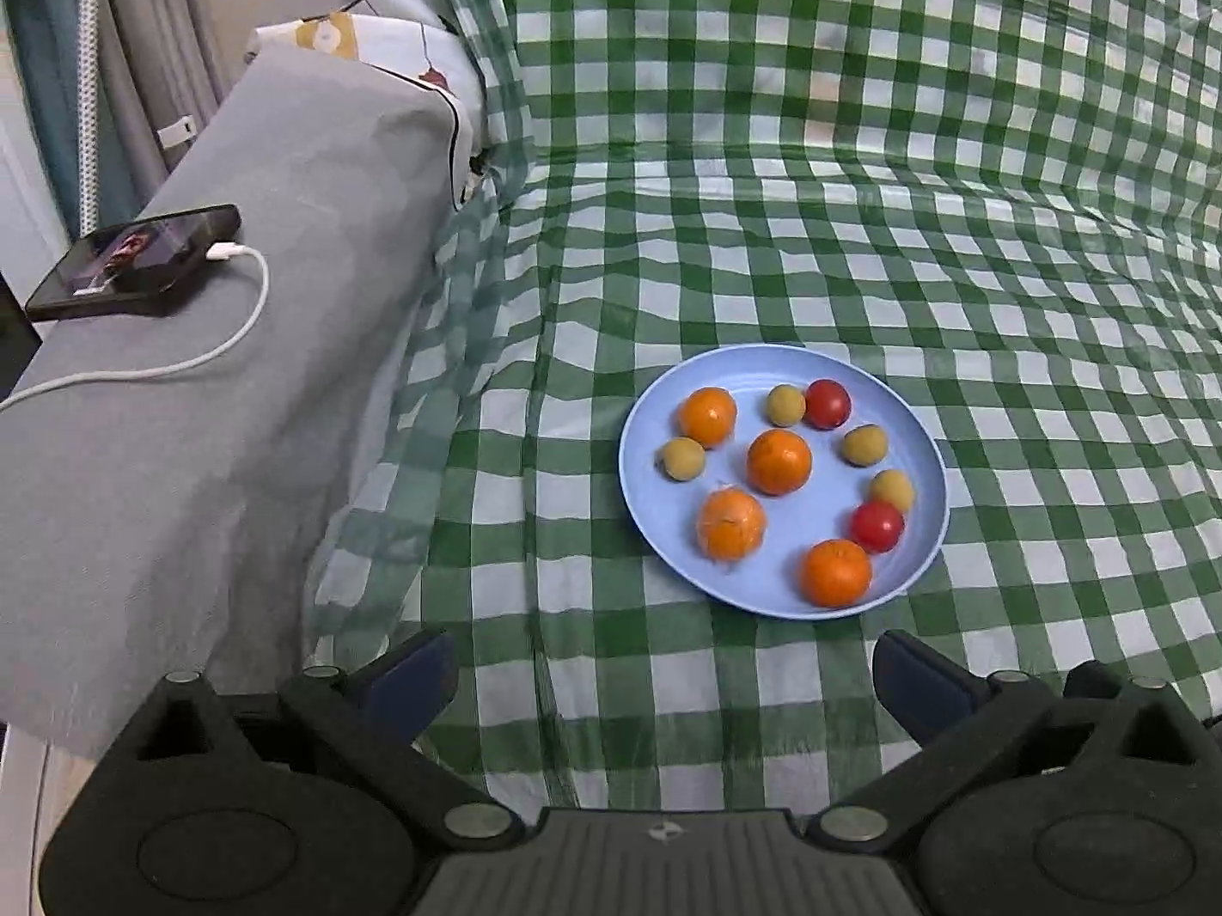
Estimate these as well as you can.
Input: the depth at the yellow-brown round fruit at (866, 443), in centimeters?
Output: 37.6 cm
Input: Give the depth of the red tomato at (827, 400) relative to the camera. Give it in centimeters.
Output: 39.5 cm
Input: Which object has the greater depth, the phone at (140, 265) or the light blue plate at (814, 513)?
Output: The light blue plate
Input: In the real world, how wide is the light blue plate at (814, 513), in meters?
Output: 0.196 m
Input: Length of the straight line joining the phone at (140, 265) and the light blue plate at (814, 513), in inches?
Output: 15.9 in
